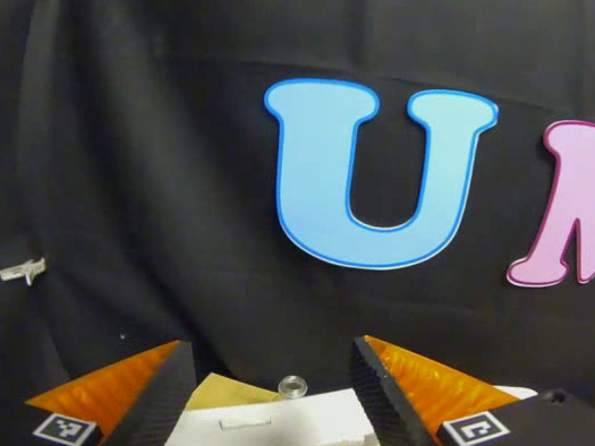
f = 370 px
Verify: pixel 92,94 has smaller depth from the camera than pixel 534,186.
Options: Yes | No
-> No
Verify: pixel 92,391 has smaller depth from the camera than pixel 357,73.
Options: No | Yes
-> Yes
Verify: pixel 440,186 has smaller depth from the camera than pixel 95,365.
Options: Yes | No
-> Yes
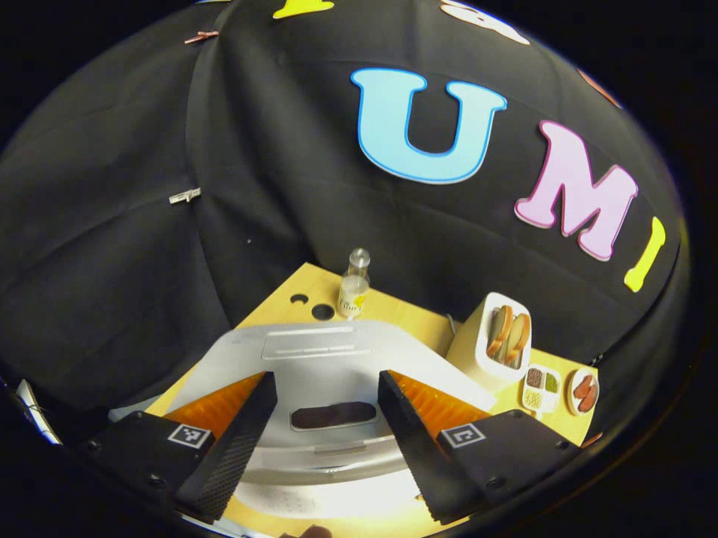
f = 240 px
Verify: pixel 403,125 has smaller depth from the camera than pixel 146,344.
Options: No | Yes
-> Yes
Verify: pixel 350,237 has smaller depth from the camera than pixel 509,361.
Options: No | Yes
-> No
